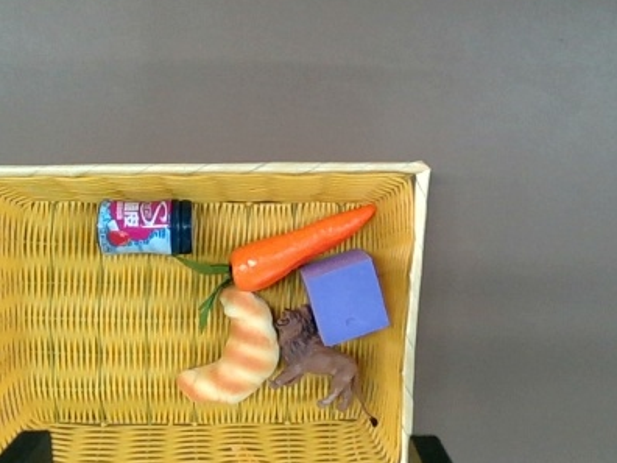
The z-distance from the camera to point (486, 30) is 557 mm.
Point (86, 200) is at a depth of 529 mm.
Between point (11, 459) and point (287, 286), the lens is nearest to point (11, 459).
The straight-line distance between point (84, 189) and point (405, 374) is 318 mm.
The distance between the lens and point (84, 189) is 504 mm.
